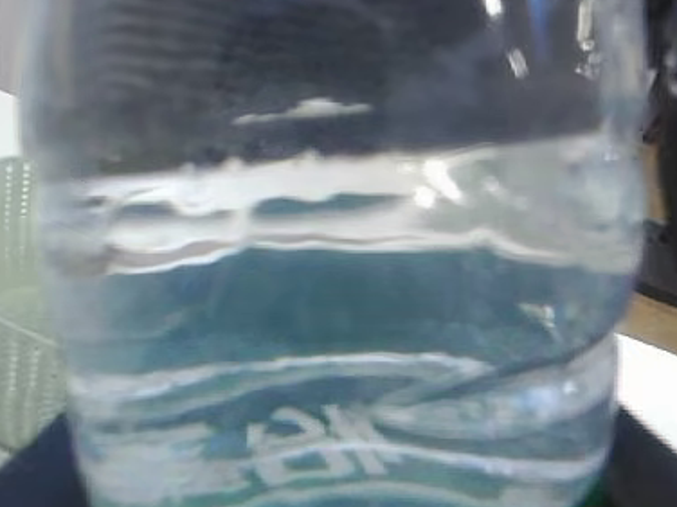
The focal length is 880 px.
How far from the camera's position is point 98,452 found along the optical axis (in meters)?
0.088

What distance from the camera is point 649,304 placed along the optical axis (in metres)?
2.550

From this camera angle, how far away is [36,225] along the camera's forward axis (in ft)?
1.983

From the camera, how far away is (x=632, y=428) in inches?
3.71

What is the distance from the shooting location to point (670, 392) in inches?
29.27

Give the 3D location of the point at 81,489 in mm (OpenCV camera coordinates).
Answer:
(-23, 21, 82)

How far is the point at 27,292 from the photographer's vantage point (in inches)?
24.07

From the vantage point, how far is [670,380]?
75.9cm

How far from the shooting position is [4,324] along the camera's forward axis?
0.454m

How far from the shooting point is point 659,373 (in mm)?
762

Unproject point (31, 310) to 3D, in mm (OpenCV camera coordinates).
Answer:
(-206, 37, 602)
